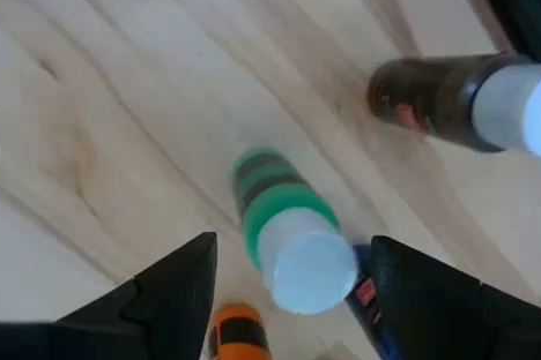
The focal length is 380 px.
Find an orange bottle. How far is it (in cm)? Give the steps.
Position in the image: (245, 347)
Opposite edges: (211, 347), (267, 346)
Apparent size = √((267 - 211)² + (347 - 346)²) = 56 px
Physical size ≈ 3.0 cm
Depth = focal length · physical size / apparent size = 380 · 3.0 / 56 = 20.4 cm
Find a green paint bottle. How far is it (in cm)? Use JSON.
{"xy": [283, 232], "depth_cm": 11.3}
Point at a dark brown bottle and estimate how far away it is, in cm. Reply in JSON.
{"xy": [491, 100], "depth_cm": 12.0}
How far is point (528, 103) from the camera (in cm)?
11.1
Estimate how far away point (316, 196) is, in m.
0.136
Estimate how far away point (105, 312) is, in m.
0.062
